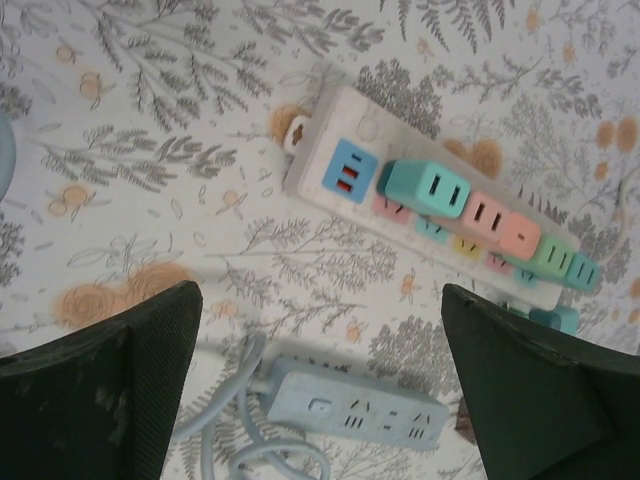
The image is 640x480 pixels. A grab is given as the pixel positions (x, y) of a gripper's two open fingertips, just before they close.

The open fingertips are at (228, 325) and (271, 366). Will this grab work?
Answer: No

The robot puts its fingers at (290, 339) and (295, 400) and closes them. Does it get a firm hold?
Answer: No

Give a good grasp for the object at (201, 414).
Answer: [[141, 422], [281, 347]]

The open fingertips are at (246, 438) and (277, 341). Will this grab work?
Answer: No

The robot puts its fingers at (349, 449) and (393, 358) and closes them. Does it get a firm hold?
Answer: Yes

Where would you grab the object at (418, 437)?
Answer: [[342, 449], [370, 351]]

